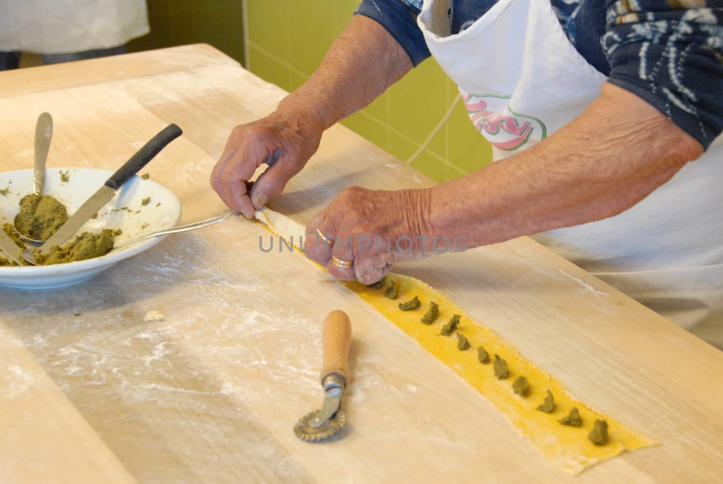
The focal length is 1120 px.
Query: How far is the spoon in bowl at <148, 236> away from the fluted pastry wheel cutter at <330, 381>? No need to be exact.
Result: 24 cm
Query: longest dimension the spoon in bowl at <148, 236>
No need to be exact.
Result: 20 cm
